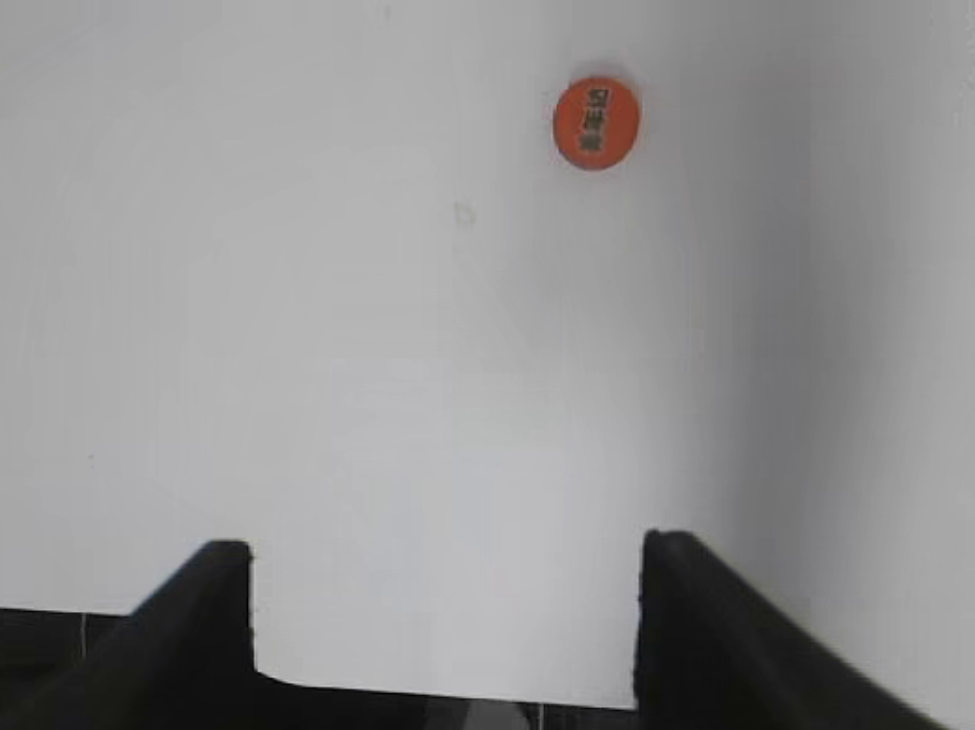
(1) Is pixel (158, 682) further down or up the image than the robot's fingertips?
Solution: down
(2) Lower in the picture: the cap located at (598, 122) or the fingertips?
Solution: the fingertips
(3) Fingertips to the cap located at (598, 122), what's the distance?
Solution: about 235 millimeters
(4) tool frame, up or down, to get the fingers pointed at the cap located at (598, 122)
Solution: up
